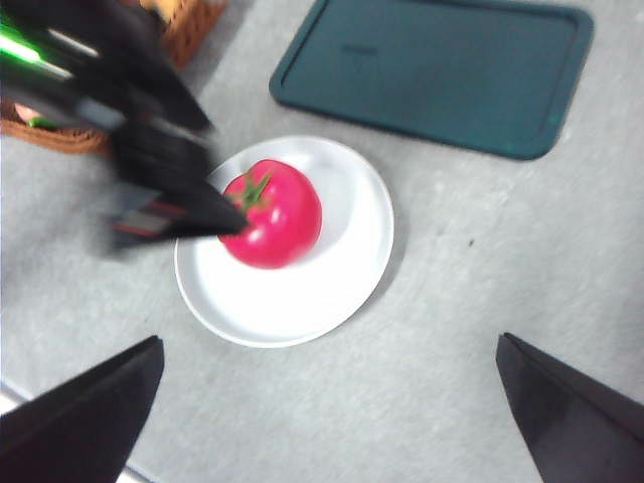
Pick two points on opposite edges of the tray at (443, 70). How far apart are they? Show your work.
Physical size: about 27.1 cm
Edge pixels: (297, 30), (576, 89)
Size in pixels = sqrt((576 - 297)^2 + (89 - 30)^2) = 285 px
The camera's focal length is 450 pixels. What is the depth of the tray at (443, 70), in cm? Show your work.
Depth = focal length * physical size / size in pixels = 450 * 27.1 / 285 = 42.8 cm
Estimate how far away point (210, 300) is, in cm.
37.2
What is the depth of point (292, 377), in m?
0.339
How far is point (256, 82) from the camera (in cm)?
46.7
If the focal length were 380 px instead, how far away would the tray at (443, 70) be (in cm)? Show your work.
Depth = focal length * physical size / size in pixels = 380 * 27.1 / 285 = 36.1 cm
